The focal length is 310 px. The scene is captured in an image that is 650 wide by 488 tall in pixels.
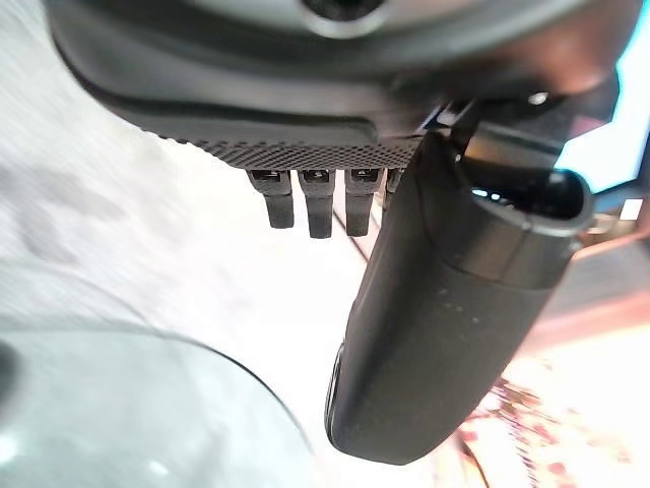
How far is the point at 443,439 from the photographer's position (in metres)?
0.086

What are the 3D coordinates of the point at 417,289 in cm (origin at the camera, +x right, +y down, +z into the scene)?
(1.6, 0.6, 6.1)

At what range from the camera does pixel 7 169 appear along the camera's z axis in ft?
1.477

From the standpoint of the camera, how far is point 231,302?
0.814 metres

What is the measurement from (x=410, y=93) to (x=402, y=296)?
0.127 feet

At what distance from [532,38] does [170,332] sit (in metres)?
0.705

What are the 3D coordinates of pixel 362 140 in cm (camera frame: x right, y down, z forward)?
(0.6, -2.8, 7.2)

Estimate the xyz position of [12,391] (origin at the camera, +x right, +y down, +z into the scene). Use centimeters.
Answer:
(-19.2, 7.8, 17.8)

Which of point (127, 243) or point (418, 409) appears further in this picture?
point (127, 243)

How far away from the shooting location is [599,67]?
0.156 ft

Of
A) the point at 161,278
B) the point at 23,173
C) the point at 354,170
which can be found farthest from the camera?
the point at 161,278

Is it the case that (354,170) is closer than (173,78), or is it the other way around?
(173,78)

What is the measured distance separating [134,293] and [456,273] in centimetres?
66.3

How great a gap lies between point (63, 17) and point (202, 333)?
0.730 metres

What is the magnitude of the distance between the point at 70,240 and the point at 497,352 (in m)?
0.646

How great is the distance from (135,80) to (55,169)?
2.142 feet

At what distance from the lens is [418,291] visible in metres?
0.061

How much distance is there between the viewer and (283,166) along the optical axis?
0.335 ft

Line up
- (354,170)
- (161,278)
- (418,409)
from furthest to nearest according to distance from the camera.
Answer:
(161,278) → (354,170) → (418,409)

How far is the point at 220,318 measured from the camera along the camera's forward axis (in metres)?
0.761

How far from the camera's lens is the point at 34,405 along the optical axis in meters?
0.153

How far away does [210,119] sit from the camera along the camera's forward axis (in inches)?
2.53

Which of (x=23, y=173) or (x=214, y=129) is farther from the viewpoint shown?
(x=23, y=173)
